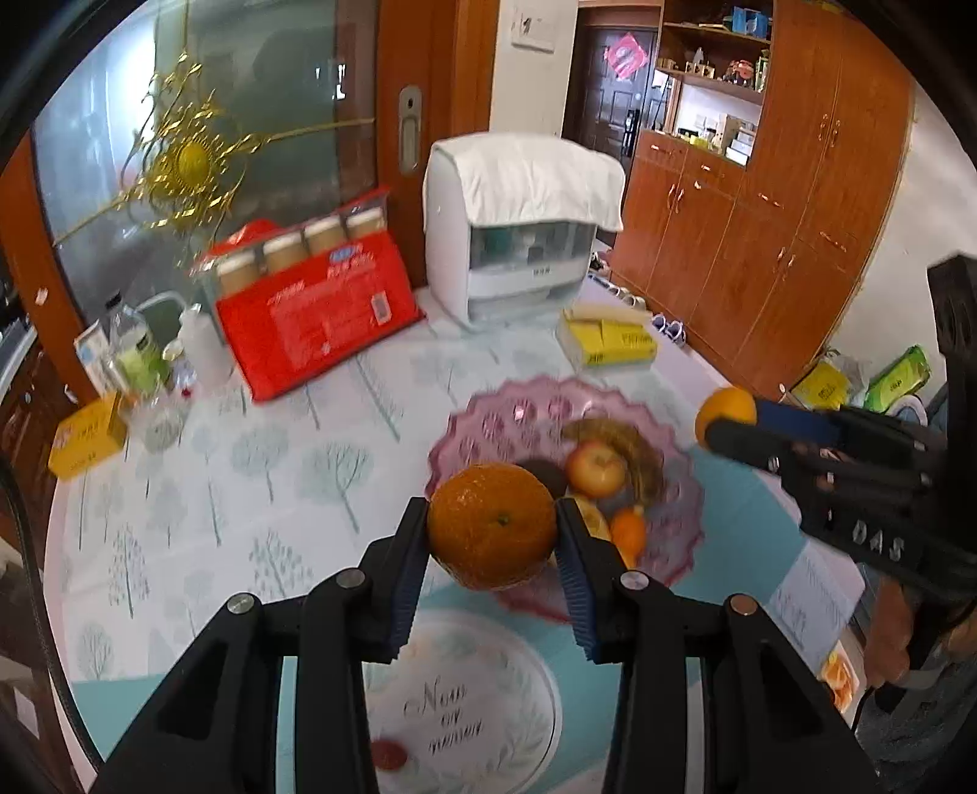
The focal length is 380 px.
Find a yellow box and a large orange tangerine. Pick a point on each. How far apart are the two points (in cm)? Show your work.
Yellow box: at (592, 342), depth ≈ 51.5 cm
Large orange tangerine: at (493, 517), depth ≈ 9.7 cm
Gap in the image plane ≈ 19.7 cm
Depth gap = 51.5 - 9.7 = 41.8 cm
Total distance = √(gap in the image plane² + depth gap²) = √(19.7² + 41.8²) = 46.2 cm
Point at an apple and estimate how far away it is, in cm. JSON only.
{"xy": [595, 469], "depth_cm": 36.2}
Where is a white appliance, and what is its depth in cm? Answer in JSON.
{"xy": [517, 207], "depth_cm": 42.6}
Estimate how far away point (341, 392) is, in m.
0.49
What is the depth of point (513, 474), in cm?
10.8
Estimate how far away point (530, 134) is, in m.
0.43
